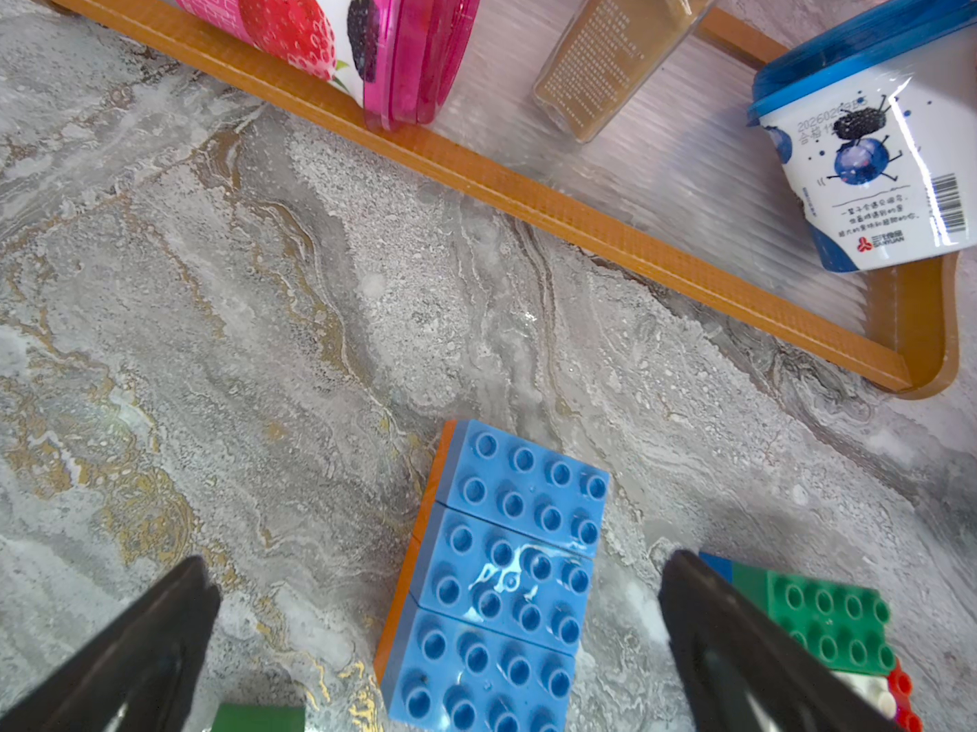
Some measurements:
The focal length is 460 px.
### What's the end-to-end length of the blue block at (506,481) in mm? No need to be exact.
Around 66 mm long.

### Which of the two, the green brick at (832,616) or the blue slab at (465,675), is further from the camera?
Looks like the green brick.

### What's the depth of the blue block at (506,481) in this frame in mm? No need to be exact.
About 177 mm.

